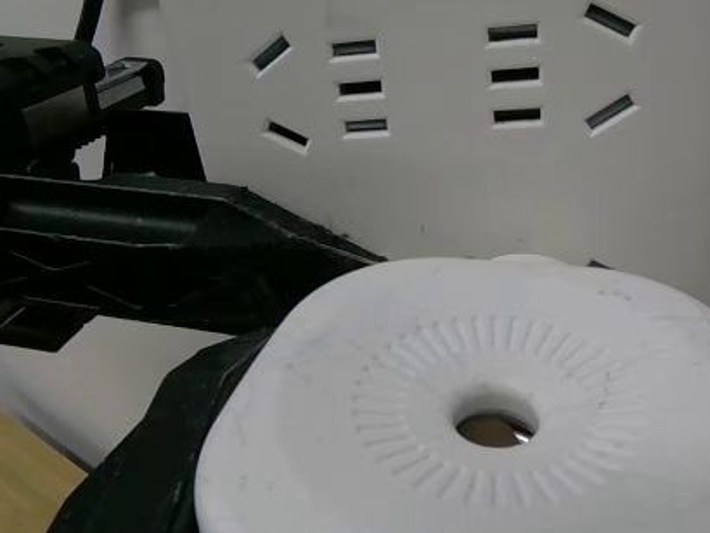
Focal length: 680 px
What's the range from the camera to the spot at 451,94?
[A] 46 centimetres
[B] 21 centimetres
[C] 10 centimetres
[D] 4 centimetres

[C]

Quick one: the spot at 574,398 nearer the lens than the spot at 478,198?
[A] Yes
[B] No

[A]

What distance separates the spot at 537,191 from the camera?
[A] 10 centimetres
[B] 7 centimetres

[A]

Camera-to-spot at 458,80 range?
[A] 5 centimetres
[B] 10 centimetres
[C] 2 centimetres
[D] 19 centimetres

[B]

